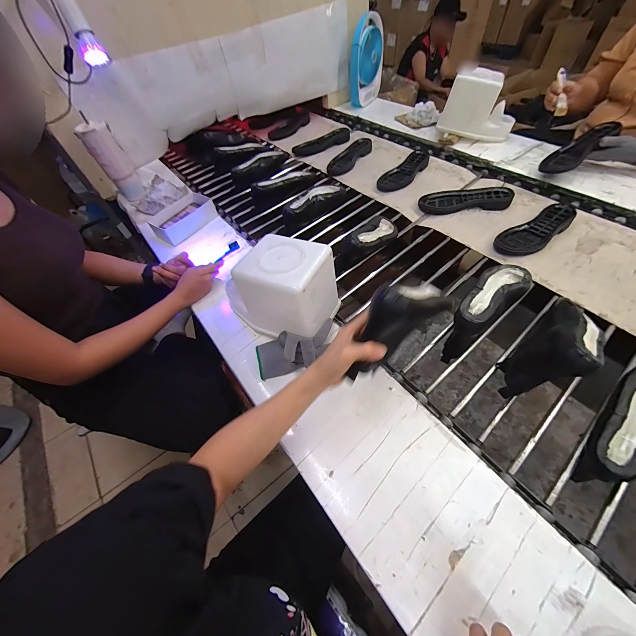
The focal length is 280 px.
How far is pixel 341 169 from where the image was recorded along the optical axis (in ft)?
3.42

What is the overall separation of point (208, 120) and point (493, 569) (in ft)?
4.92

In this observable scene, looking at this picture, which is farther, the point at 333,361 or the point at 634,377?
the point at 634,377

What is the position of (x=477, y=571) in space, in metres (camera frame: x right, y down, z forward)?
(0.207, 0.329, 0.358)

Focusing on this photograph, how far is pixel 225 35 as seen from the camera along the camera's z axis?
935mm

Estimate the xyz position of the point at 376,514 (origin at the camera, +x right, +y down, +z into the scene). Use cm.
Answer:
(8.6, 28.6, 40.3)

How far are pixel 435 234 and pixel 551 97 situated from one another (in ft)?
2.09

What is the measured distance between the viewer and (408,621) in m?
0.34

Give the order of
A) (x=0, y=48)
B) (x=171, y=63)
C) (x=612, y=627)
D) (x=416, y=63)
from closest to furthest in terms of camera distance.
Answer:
(x=612, y=627), (x=0, y=48), (x=171, y=63), (x=416, y=63)

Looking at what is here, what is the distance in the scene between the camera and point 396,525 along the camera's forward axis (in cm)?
39.3

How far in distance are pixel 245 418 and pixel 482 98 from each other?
1212 mm

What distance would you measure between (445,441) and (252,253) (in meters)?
0.46

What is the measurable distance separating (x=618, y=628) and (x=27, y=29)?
1.54 metres

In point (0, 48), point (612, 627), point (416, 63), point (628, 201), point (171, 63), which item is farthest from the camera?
point (416, 63)

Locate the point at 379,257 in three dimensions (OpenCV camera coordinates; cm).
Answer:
(17.1, -16.9, 76.7)

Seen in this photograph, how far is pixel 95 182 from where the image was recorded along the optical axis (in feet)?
3.28

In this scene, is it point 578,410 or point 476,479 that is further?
point 578,410

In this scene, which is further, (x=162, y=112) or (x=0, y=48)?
(x=162, y=112)

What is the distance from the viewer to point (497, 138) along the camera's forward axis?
1012 millimetres

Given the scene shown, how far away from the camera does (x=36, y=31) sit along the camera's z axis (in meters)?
0.71

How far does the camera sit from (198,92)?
3.311 feet

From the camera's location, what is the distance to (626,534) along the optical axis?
51.0 centimetres

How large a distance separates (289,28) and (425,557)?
1.60 metres
